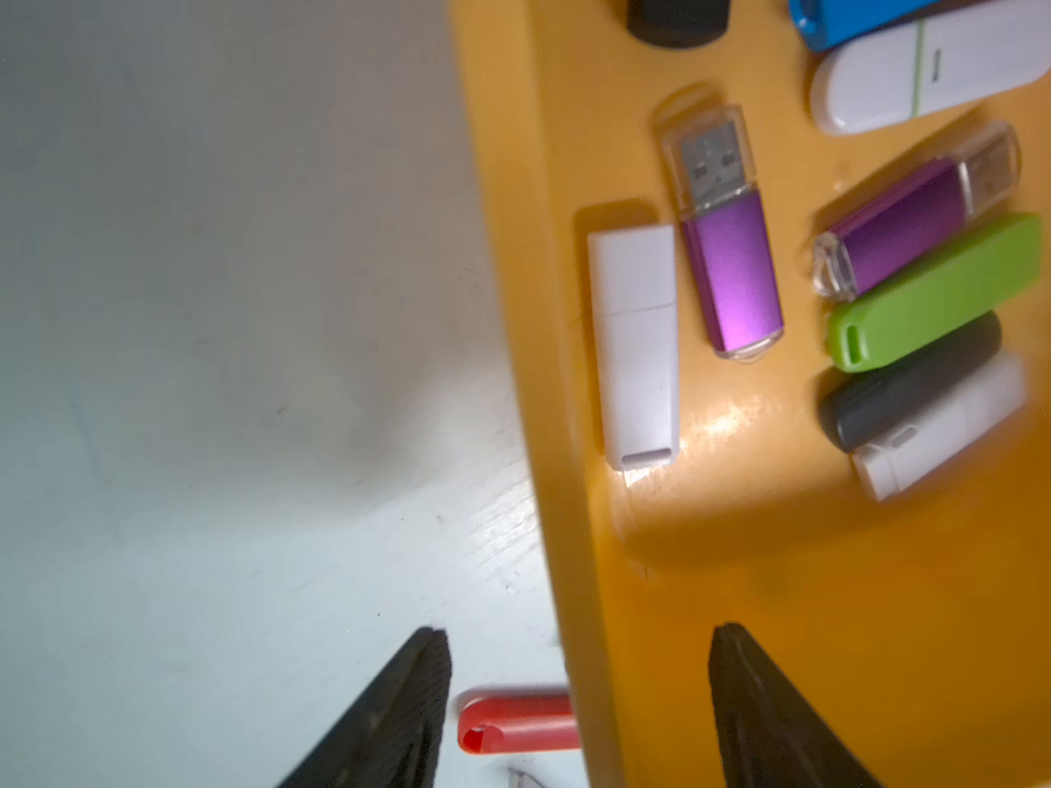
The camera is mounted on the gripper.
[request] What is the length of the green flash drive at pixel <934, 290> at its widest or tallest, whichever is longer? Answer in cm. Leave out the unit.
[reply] 5.9
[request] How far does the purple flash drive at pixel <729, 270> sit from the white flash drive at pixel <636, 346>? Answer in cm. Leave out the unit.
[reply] 2.6
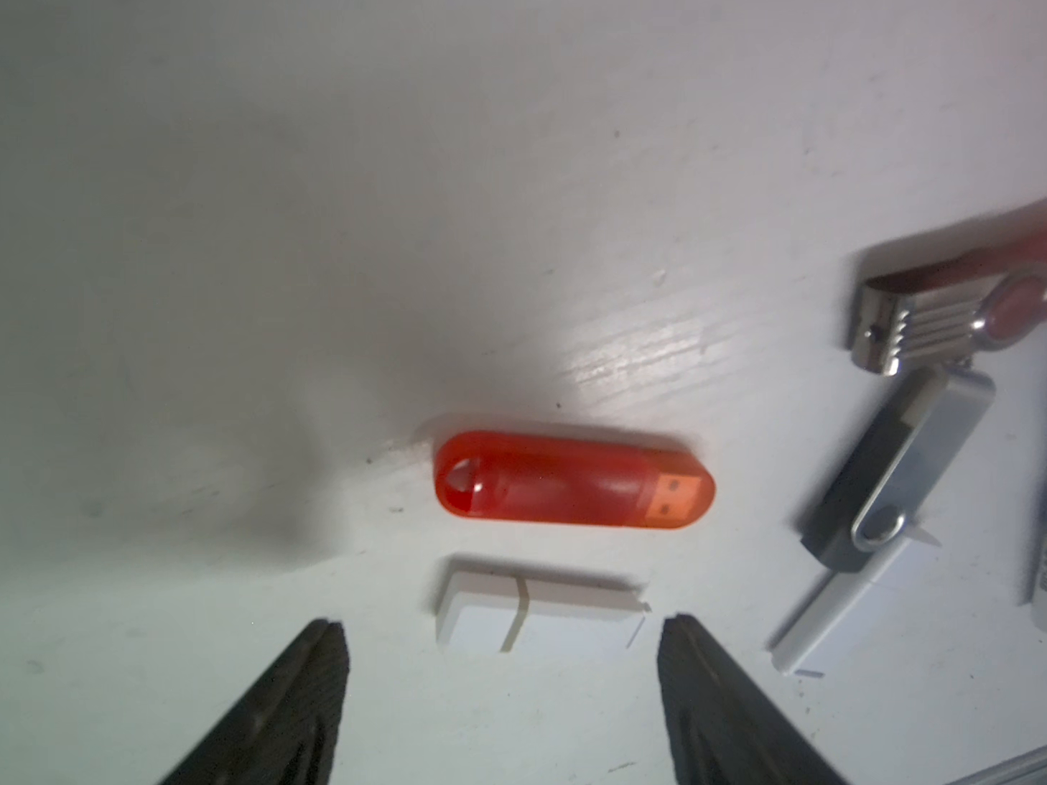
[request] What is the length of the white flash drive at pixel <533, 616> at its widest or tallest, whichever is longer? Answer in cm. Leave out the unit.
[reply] 5.5
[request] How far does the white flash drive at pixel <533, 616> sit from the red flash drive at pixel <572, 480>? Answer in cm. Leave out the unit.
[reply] 4.1
